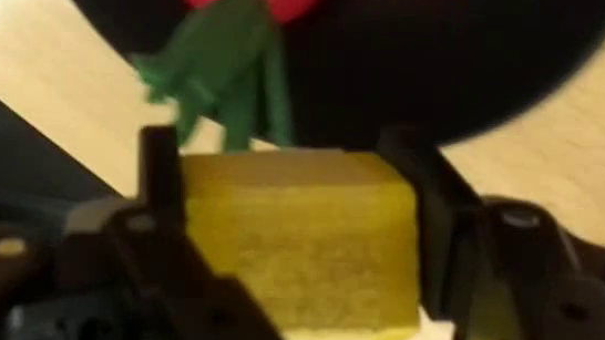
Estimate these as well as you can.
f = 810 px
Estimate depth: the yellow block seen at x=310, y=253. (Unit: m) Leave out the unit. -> 0.145
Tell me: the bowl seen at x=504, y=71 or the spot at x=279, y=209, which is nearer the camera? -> spot at x=279, y=209
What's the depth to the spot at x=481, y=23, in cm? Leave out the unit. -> 23.2
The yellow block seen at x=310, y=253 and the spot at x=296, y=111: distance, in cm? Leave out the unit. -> 11.2
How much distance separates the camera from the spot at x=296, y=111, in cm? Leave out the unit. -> 25.2
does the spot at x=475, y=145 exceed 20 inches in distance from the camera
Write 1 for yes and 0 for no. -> 0
